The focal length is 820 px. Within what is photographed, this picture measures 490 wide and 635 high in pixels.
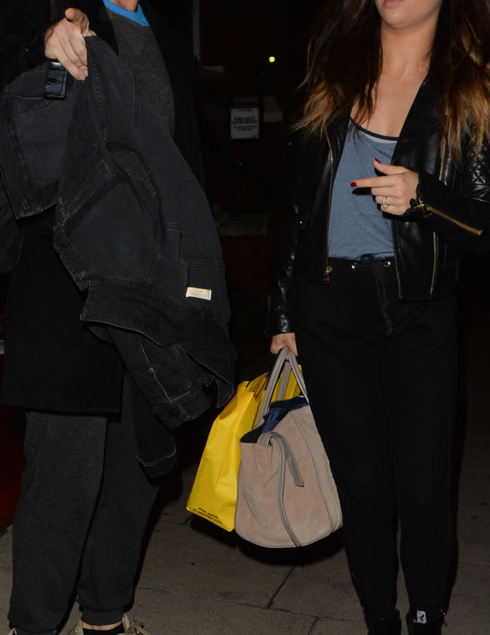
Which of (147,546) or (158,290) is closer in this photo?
(158,290)

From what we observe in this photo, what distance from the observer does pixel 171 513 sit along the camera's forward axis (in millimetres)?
4205

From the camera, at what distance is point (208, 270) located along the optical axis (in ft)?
7.46

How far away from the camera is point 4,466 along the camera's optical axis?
4082 millimetres

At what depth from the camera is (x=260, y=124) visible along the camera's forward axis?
894 cm

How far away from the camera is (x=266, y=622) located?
3.15m

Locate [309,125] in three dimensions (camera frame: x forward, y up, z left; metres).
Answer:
(2.61, 0.62, -0.21)

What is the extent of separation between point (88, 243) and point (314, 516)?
1161 millimetres

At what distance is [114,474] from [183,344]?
0.68 meters

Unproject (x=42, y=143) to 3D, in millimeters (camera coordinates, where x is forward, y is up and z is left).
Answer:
(2074, 445, 516)

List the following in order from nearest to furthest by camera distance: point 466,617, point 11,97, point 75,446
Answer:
point 11,97, point 75,446, point 466,617

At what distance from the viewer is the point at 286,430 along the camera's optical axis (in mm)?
2613

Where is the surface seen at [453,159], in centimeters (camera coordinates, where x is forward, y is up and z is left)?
(240, 46, -61)

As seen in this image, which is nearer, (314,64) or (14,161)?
(14,161)

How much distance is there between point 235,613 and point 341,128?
1.88 meters

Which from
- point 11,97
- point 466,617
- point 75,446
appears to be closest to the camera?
point 11,97

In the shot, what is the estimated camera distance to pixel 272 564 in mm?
3647

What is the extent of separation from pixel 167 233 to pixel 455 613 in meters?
2.04

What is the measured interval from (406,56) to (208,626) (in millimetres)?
2138

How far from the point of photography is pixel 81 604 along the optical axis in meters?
2.79

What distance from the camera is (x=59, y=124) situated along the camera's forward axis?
208 centimetres

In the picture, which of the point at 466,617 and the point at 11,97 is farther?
the point at 466,617

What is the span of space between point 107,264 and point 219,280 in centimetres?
37
